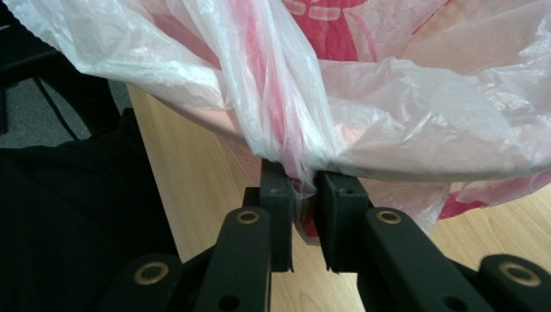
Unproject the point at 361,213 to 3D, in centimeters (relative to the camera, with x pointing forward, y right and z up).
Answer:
(7.8, 2.4, -1.6)

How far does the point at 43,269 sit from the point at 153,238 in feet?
0.347

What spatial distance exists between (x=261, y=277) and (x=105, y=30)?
96 mm

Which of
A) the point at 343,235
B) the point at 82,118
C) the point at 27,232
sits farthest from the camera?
the point at 82,118

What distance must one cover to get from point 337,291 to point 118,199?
287mm

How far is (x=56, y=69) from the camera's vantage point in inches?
16.79

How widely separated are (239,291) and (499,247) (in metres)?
0.367

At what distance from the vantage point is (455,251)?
1.002 feet

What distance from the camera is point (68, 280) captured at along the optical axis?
29.2 cm

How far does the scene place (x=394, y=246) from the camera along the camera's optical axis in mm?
62

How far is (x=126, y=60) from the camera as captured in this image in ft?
0.315

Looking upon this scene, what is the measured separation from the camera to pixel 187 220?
0.322 m

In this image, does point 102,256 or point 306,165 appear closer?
point 306,165

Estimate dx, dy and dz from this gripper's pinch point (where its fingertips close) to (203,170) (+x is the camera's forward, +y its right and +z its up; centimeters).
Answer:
(23.6, -9.7, -1.2)

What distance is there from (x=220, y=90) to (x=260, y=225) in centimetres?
5.0

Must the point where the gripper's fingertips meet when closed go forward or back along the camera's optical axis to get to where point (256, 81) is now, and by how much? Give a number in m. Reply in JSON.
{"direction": "back", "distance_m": 0.021}

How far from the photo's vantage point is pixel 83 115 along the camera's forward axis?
536 millimetres

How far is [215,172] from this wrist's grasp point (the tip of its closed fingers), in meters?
0.250

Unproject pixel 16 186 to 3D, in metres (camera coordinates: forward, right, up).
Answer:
(0.327, -0.302, -0.036)

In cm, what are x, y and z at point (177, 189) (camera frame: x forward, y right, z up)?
(33.9, -11.7, -4.0)

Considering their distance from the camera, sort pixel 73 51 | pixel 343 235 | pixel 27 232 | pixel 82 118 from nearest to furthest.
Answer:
pixel 343 235 < pixel 73 51 < pixel 27 232 < pixel 82 118

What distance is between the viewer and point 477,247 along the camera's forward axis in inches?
12.07

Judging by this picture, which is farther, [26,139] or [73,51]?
[26,139]

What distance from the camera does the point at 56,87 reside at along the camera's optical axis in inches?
18.34

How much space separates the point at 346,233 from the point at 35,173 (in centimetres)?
43.1

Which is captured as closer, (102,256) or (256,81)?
(256,81)

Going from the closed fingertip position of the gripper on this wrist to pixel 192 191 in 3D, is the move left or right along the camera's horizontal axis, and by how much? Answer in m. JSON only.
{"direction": "left", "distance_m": 0.107}
